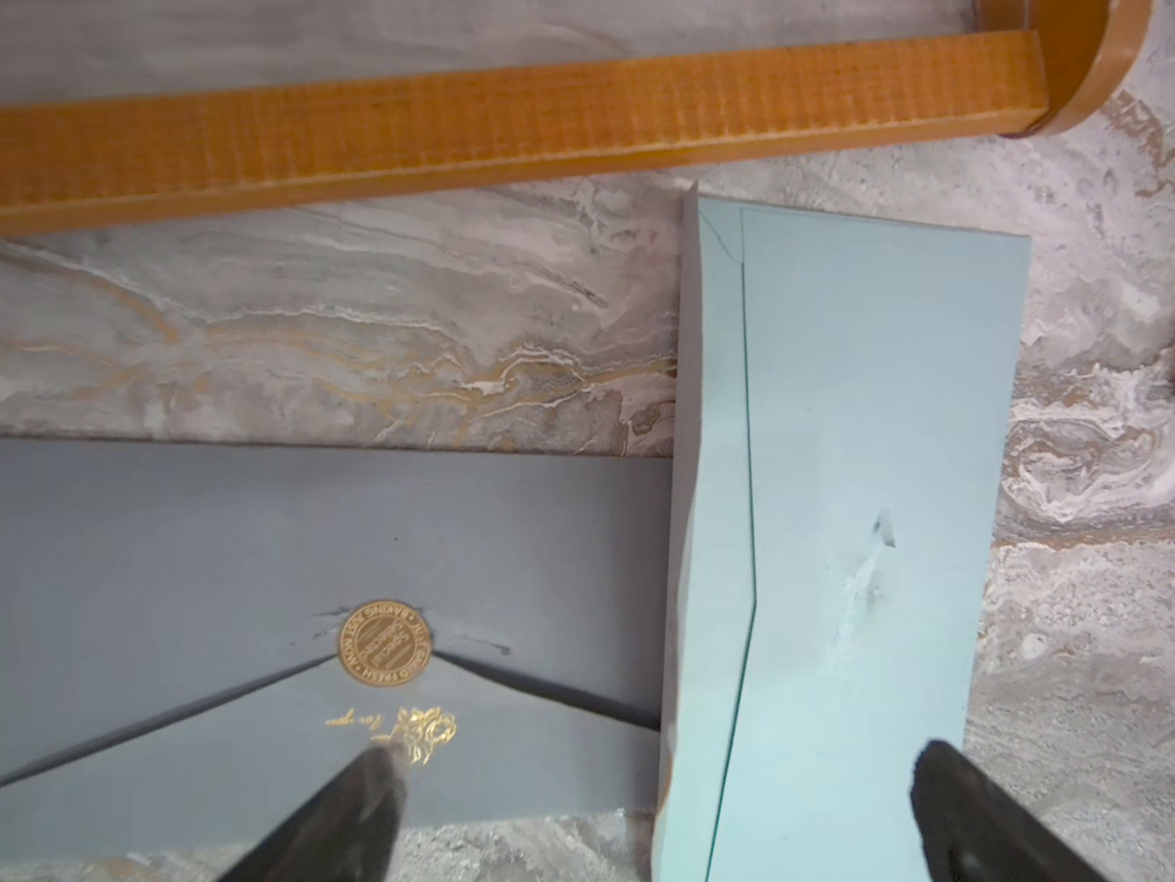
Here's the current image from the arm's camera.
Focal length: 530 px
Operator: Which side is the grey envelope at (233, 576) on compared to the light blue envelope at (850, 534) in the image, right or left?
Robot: Left
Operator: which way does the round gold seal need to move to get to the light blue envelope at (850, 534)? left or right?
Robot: Right
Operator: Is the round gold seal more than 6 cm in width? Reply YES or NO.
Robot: NO
